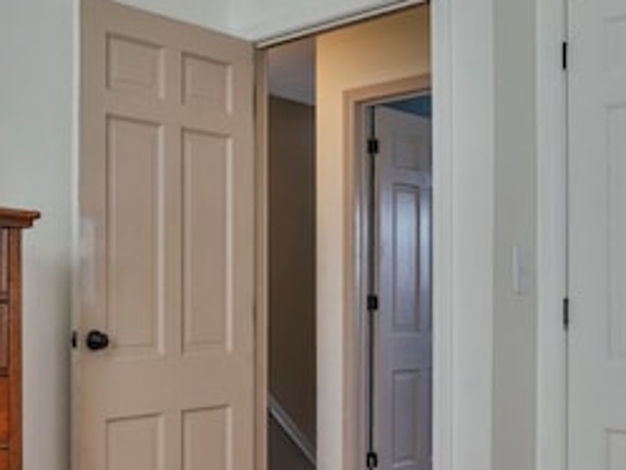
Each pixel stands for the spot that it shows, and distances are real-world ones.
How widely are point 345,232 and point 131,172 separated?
6.13 ft

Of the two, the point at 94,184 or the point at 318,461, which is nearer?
the point at 94,184

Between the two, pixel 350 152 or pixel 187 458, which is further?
pixel 350 152

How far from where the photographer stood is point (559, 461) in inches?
109

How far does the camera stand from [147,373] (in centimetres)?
278

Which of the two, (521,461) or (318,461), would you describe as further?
(318,461)

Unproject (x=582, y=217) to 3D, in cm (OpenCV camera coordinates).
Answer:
(82, -4, 281)

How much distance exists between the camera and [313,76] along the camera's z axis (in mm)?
5387

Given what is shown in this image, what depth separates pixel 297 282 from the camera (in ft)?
18.5

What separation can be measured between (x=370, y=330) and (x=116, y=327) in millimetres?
2019

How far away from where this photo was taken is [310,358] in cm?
557

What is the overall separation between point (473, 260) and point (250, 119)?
3.44 ft

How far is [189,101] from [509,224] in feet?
3.77

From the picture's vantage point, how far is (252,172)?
10.6ft

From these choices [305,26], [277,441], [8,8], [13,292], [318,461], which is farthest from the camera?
[277,441]

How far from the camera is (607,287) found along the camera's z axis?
2754 mm

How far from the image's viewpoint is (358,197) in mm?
4508

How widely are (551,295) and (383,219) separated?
185 cm

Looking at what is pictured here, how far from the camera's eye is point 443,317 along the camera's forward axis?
2.71 m

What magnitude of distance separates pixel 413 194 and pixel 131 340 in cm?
245

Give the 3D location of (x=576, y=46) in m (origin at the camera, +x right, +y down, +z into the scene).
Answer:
(0.80, -0.57, 2.86)

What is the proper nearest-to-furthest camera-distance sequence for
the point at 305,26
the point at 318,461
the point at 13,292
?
the point at 13,292 → the point at 305,26 → the point at 318,461

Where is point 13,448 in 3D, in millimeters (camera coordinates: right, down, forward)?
(-724, 516, 1956)
